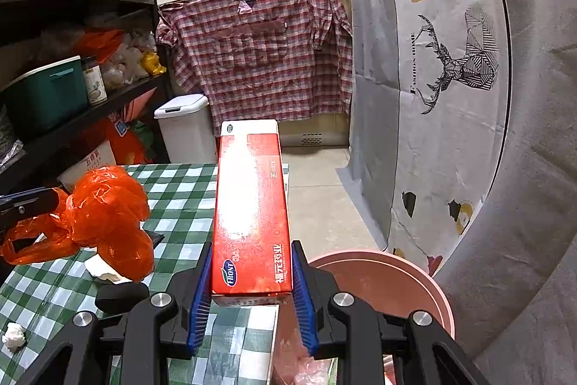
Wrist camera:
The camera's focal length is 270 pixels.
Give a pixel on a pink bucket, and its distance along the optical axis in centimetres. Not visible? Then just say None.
x=417, y=283, 31.0 cm
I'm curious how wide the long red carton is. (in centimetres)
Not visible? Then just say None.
3.3 cm or so.
